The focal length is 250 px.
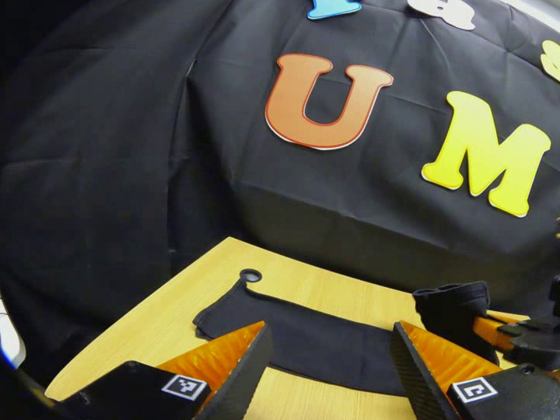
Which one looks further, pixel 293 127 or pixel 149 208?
pixel 149 208

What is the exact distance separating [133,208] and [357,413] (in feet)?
2.73

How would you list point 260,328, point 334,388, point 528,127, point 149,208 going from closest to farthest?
point 260,328 < point 334,388 < point 528,127 < point 149,208

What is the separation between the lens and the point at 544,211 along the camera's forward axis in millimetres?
399

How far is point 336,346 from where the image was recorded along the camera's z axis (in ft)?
1.27

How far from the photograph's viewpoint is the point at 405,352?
92 millimetres

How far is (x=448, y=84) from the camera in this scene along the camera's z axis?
450 millimetres

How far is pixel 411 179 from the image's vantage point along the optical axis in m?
0.54

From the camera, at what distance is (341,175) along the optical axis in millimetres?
598

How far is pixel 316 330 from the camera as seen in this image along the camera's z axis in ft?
1.39

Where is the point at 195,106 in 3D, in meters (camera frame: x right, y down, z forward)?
(-0.278, -0.360, 0.682)

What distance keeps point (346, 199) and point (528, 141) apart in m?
0.56

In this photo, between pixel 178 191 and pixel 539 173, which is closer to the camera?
pixel 539 173

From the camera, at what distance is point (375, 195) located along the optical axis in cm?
58.0

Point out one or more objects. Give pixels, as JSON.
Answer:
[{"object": "raised waist", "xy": [454, 306]}]

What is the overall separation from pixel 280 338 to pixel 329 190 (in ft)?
1.34

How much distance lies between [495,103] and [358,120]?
38.3 centimetres

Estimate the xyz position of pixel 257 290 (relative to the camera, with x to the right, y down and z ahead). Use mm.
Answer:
(-57, 198, 524)
